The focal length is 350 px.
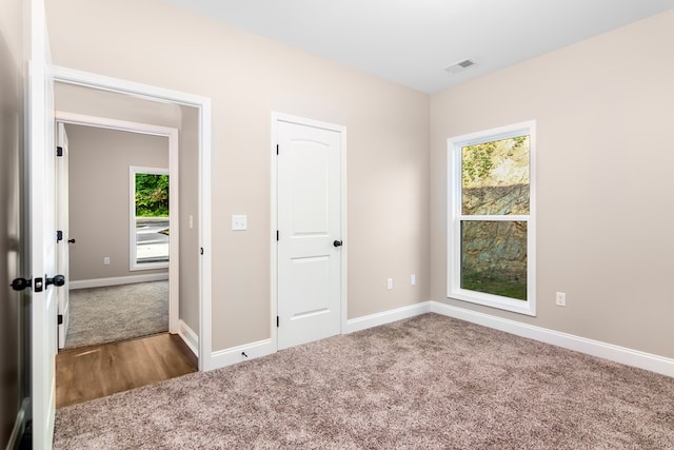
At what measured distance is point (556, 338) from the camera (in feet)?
10.2

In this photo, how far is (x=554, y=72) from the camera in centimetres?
312

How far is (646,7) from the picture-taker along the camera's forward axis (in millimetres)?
2465

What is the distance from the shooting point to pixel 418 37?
9.46ft

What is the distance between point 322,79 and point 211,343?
2.50m

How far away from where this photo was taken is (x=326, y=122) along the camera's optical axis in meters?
3.30

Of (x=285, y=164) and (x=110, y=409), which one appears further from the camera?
(x=285, y=164)

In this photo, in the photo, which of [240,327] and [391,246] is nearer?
[240,327]

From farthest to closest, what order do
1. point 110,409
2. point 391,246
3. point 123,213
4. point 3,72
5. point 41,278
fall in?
point 123,213
point 391,246
point 110,409
point 3,72
point 41,278

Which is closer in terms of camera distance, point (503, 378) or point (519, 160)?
point (503, 378)

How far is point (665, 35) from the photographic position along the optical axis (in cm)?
254

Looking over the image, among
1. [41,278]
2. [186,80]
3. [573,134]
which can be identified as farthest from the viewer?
[573,134]

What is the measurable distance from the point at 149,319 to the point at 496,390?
366 centimetres

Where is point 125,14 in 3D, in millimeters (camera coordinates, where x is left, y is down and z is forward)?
(1391, -1388, 2279)

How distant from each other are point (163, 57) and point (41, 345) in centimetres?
196

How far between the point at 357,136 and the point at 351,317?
184 cm

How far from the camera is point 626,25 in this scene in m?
2.70

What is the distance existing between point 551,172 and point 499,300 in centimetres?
138

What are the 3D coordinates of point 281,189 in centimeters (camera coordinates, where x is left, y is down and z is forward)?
(48, -31, 302)

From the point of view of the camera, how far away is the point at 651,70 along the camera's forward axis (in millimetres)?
2611

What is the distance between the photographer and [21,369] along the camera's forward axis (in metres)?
1.94

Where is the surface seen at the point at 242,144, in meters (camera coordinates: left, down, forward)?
(0.76, -0.64, 2.79)

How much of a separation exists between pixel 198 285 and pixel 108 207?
13.8 ft
